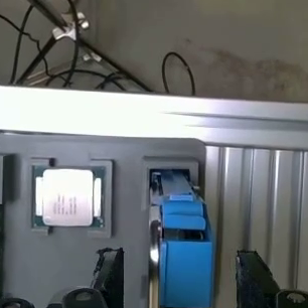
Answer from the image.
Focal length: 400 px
The real width of the square CPU chip at column 68, row 196 is roughly 5.1 cm.
In this image, the depth of the square CPU chip at column 68, row 196 is roughly 29.0 cm.
